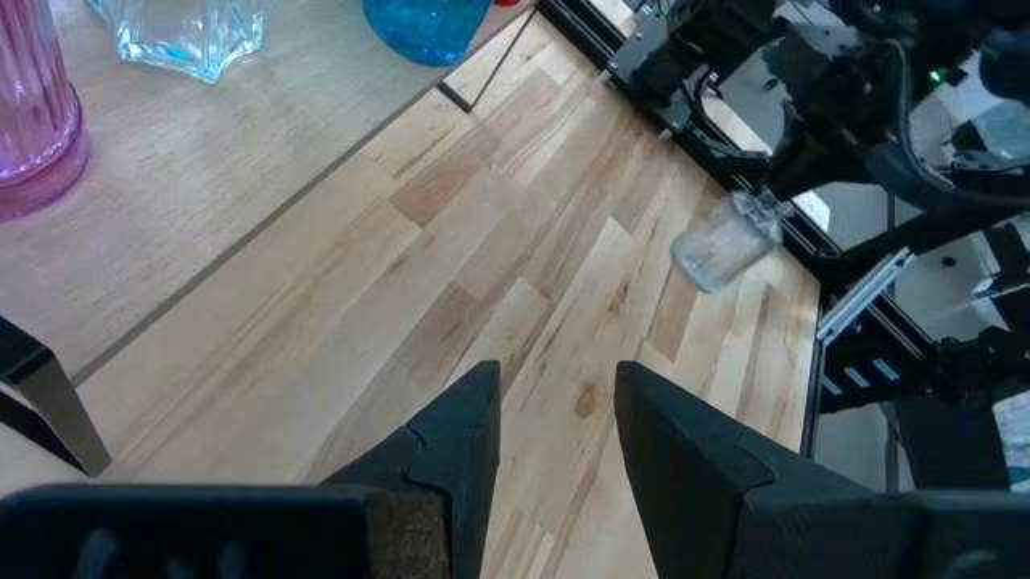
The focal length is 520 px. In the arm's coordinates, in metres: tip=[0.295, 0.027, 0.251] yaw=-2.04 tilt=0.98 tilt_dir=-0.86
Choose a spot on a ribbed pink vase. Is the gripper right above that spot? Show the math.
Ribbed pink vase: at (44, 147)
Spot straight below the gripper: (322, 519)
Error right in the picture ≈ -0.133 m
Error up in the picture ≈ 0.084 m
Picture right, in the arm's axes = (cos(yaw), sin(yaw)) = (cos(-2.04), sin(-2.04)) = (-0.452, -0.892)
Picture up, in the arm's axes = (-sin(yaw), cos(yaw)) = (0.892, -0.452)
Move = error right × picture right + error up × picture up = -0.133 × (-0.452, -0.892) + 0.084 × (0.892, -0.452) = (0.135, 0.081) m
Goal = tip + move = (0.295, 0.027) + (0.135, 0.081) = (0.430, 0.108) m
Length of the move = √(0.135² + 0.081²) = 0.157 m
Lined up (within 0.02 m)? 0.157 ≥ 0.02, so no
